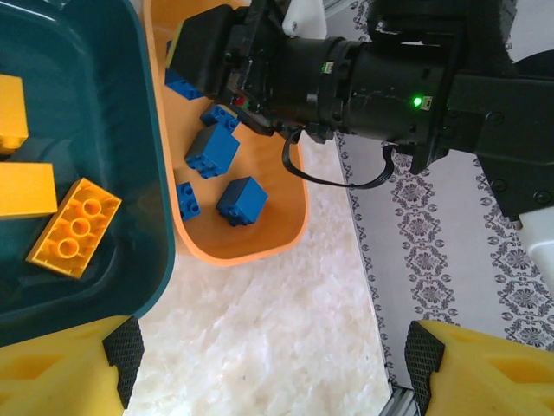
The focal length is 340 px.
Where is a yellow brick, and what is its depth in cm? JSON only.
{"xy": [28, 186], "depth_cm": 20.7}
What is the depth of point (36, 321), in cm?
21.8
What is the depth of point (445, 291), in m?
0.56
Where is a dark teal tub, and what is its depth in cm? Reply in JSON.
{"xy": [75, 51], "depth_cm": 26.5}
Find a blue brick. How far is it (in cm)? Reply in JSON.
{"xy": [241, 204], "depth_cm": 33.6}
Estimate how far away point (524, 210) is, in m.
0.16
